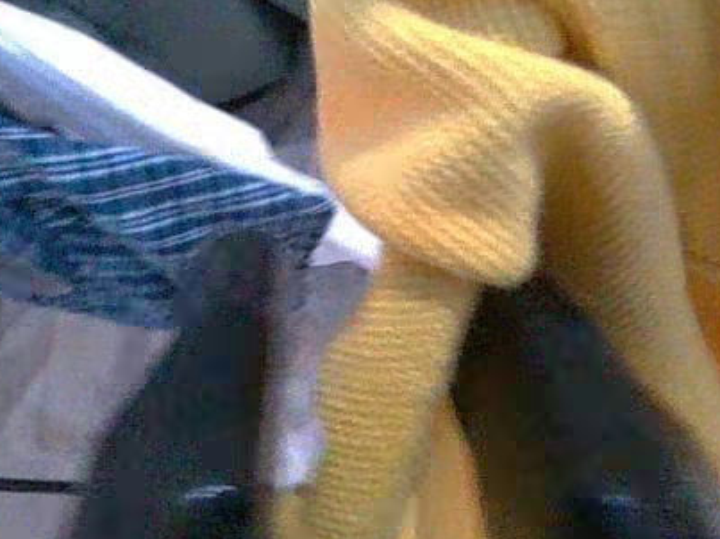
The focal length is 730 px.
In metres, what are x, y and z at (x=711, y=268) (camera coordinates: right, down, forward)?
(0.046, 0.000, 0.097)

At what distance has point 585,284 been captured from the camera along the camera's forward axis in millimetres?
80

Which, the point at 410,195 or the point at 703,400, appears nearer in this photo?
the point at 410,195

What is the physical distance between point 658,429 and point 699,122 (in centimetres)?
3.4

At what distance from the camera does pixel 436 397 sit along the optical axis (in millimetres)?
72

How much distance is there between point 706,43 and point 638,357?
3.5cm

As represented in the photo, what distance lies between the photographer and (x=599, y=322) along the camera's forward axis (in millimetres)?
80

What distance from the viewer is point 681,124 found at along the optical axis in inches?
3.01

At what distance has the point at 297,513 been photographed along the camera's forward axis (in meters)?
0.072

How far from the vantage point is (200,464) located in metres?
0.058

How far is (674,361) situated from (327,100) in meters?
0.050

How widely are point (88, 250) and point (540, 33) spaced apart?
1.458 ft

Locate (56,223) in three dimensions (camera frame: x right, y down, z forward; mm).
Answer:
(-194, -29, 449)

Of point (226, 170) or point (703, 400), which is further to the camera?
point (226, 170)

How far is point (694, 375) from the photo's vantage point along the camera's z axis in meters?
0.089

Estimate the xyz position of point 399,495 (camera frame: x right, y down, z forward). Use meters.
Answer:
(0.004, 0.023, 0.074)

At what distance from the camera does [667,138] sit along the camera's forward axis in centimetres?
7.7

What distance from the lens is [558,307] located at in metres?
0.076

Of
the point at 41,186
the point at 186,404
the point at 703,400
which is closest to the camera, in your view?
the point at 186,404

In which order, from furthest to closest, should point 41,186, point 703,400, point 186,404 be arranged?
1. point 41,186
2. point 703,400
3. point 186,404

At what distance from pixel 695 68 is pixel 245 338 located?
52mm

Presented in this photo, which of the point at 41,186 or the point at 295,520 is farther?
the point at 41,186
